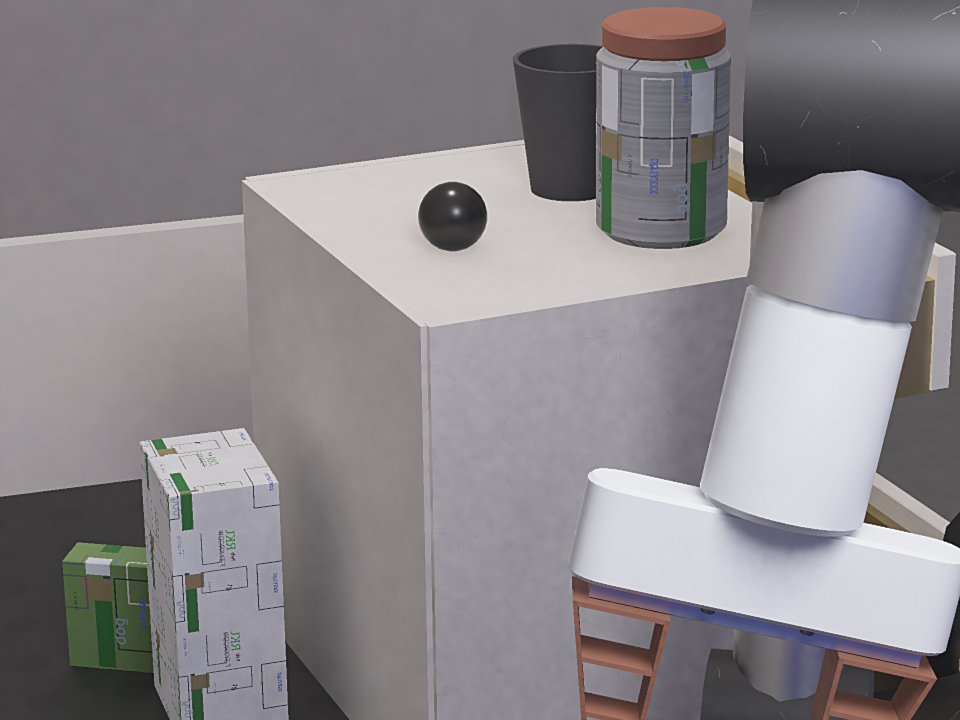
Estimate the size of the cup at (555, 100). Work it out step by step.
Actual size ~ 9.9 cm
Endpoints: (550, 199), (558, 44)
Size in pixels = sqrt((558 - 550)**2 + (199 - 44)**2) = 155 px
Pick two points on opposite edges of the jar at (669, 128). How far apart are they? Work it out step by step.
Actual size ~ 7.5 cm
Endpoints: (596, 128), (728, 128)
Size in pixels = 728 - 596 = 132 px
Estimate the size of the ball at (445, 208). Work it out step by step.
Actual size ~ 3.9 cm
Endpoints: (428, 191), (477, 240)
Size in pixels = sqrt((477 - 428)**2 + (240 - 191)**2) = 69 px
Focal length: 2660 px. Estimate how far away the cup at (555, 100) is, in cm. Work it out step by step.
Distance = focal length * actual size / size in pixels = 2660 * 9.9 / 155 = 169.9 cm
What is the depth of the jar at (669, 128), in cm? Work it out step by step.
Distance = focal length * actual size / size in pixels = 2660 * 7.5 / 132 = 151.1 cm
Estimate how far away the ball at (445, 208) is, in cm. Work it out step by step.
Distance = focal length * actual size / size in pixels = 2660 * 3.9 / 69 = 150.3 cm
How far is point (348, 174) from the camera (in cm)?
166.8
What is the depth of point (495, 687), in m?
1.50
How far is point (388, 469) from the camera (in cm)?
148.9
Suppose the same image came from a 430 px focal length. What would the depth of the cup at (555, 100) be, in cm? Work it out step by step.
Distance = focal length * actual size / size in pixels = 430 * 9.9 / 155 = 27.5 cm
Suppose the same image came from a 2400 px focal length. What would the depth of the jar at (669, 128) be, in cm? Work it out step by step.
Distance = focal length * actual size / size in pixels = 2400 * 7.5 / 132 = 136.4 cm
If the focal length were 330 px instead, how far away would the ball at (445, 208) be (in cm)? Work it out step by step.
Distance = focal length * actual size / size in pixels = 330 * 3.9 / 69 = 18.7 cm
